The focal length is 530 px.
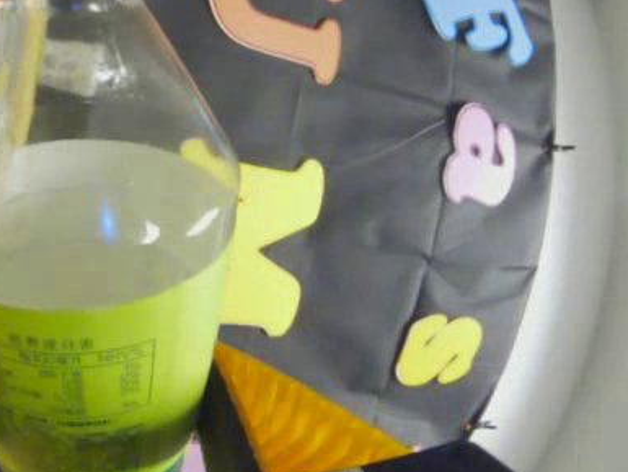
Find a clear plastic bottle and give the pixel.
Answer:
[74, 193]

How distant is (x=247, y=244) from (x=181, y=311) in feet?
2.540

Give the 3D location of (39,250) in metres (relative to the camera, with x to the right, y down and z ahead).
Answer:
(-0.039, 0.003, 0.070)

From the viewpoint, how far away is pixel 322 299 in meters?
0.960

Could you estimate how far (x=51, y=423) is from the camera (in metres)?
0.090

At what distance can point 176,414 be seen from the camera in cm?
10.9

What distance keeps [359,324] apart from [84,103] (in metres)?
0.986

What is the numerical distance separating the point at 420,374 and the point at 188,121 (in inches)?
46.30

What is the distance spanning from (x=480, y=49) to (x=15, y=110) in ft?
3.989

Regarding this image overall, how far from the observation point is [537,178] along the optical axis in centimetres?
128.3

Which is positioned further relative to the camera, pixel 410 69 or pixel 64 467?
pixel 410 69

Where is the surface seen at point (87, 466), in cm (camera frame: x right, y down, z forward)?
(-4.4, 6.3, 10.3)

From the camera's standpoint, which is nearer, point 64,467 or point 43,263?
point 43,263

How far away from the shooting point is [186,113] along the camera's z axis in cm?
8.2

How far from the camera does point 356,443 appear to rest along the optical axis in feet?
0.336

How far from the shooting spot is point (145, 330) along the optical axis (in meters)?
0.083

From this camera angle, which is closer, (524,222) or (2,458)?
(2,458)

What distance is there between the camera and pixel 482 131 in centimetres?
113.2
